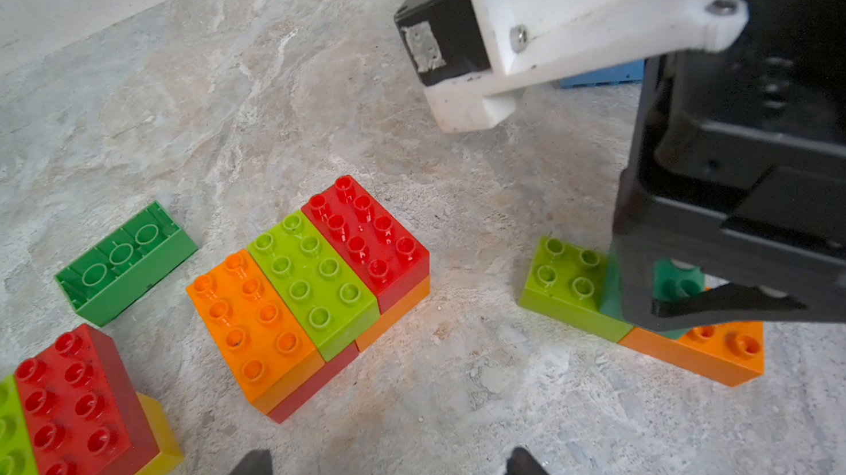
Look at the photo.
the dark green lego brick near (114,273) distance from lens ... 8.4 in
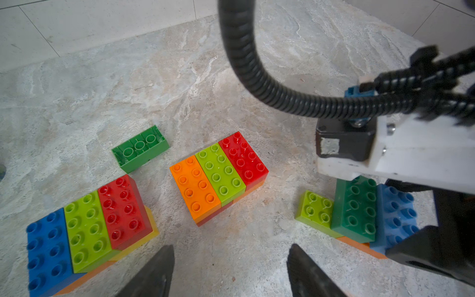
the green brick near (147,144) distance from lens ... 8.9 in
